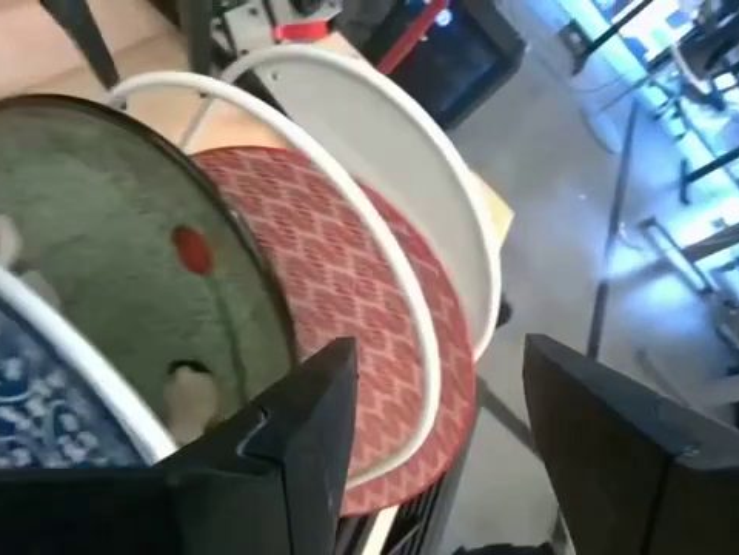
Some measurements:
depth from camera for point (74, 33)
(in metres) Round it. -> 0.21 m.
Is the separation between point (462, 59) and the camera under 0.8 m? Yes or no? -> No.
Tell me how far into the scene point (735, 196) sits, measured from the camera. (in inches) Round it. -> 150 in.
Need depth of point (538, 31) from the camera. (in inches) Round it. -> 136 in.
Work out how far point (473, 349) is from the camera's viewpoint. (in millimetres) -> 225 mm.
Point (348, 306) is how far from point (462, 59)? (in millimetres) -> 1837 mm.
